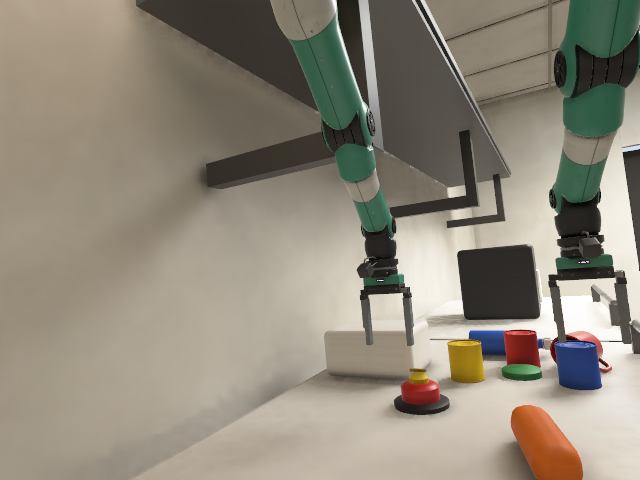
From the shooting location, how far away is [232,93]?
1169 mm

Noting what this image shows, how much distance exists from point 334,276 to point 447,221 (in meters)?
2.101

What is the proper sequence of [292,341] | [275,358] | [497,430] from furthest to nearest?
[292,341] → [275,358] → [497,430]

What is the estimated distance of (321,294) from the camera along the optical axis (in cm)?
148.4

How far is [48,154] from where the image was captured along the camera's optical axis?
2.327 feet

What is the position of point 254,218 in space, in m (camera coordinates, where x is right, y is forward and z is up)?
(-0.194, 1.192, 0.064)

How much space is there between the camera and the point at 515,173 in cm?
457.2

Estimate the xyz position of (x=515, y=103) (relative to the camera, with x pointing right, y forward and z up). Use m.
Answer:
(2.223, 4.580, 1.552)

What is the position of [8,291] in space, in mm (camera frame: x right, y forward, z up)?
(-490, 634, -81)

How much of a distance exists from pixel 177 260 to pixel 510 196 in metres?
4.471

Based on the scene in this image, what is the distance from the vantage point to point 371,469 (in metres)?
0.616

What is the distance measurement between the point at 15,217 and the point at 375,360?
84.8 centimetres

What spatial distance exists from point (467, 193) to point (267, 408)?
1487 millimetres

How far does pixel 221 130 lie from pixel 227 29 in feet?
0.821

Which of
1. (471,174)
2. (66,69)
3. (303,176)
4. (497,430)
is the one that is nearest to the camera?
(497,430)

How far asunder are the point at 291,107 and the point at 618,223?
412.1cm

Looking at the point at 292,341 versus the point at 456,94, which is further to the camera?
the point at 456,94

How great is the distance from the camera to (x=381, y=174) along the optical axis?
219.5cm

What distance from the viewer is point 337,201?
5.536 ft

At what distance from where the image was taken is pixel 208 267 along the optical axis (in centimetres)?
101.0

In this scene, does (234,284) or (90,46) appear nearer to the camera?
(90,46)

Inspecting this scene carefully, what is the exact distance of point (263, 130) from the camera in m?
1.282

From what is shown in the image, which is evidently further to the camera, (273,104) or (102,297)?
(273,104)
